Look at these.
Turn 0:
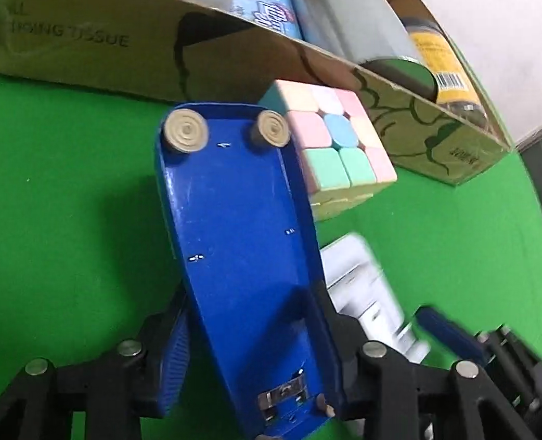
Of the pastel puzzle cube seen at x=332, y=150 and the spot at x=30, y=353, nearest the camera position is the spot at x=30, y=353.
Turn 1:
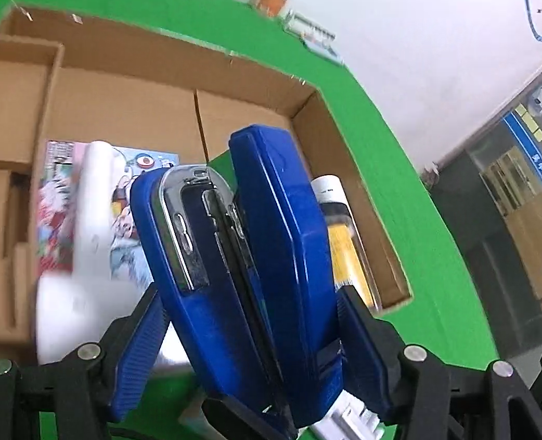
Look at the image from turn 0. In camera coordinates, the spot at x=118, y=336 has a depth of 4.8 in.
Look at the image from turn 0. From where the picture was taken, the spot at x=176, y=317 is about 3.8 in away.
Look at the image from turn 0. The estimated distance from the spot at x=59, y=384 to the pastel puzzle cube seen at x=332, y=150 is 5.7 in.
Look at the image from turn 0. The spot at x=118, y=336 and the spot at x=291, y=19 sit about 9.6 in from each other.
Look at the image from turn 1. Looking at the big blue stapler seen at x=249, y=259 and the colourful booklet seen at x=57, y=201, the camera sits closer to the big blue stapler.
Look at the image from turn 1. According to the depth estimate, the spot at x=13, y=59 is 8.2 in from the camera.
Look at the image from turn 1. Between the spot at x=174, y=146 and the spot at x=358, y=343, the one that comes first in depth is the spot at x=358, y=343.
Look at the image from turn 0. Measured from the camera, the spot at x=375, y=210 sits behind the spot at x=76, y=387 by 6.7 in.
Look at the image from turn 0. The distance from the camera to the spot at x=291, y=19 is 8.5 in.
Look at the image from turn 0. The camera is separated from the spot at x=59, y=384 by 2.5 in.
